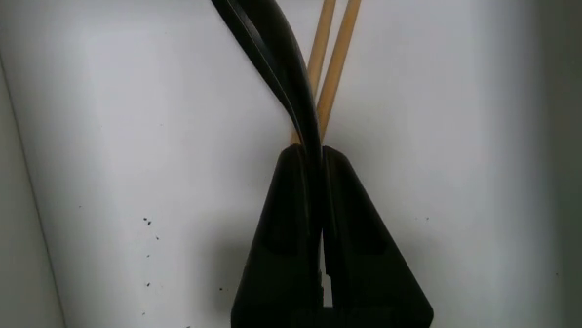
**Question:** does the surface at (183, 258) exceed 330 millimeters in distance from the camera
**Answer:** no

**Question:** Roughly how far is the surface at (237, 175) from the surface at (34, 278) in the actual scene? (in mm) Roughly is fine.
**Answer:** 97 millimeters

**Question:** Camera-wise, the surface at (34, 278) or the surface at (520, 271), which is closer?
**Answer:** the surface at (34, 278)

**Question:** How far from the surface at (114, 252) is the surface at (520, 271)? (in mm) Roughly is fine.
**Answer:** 207 millimeters

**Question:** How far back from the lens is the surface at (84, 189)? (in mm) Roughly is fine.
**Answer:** 145 millimeters

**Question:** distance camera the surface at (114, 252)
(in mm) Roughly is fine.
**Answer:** 148 millimeters

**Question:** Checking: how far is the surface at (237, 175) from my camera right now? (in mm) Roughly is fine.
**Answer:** 152 millimeters

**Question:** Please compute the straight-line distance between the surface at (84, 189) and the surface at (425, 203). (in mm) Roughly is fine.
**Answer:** 165 millimeters

